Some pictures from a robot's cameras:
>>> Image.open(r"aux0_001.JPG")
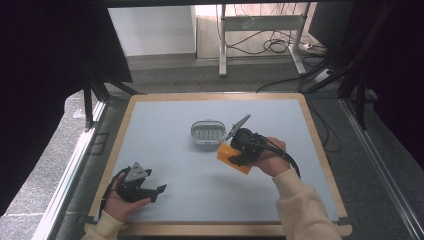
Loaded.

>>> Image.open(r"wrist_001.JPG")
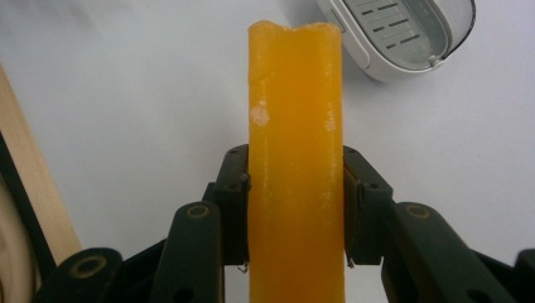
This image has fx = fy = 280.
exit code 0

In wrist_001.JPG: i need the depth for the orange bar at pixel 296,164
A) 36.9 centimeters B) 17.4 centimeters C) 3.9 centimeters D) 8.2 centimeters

D

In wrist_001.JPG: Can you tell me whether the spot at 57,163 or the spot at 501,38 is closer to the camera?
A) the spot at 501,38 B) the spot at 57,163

B

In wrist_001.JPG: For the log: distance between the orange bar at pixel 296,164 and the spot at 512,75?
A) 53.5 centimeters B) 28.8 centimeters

B

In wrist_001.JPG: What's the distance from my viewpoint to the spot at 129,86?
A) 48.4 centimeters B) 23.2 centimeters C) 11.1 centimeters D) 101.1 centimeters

B

